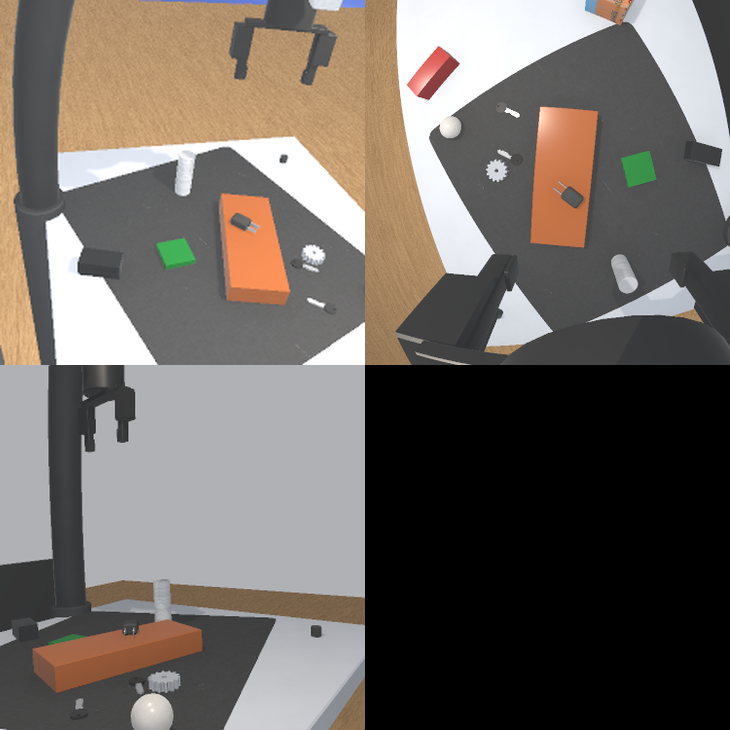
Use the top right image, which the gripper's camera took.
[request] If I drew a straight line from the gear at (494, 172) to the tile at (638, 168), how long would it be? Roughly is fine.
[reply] 25 centimeters
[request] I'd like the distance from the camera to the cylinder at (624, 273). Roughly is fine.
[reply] 36 centimeters
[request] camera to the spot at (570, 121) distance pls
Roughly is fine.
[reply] 38 centimeters
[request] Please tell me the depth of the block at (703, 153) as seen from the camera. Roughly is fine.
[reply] 37 centimeters
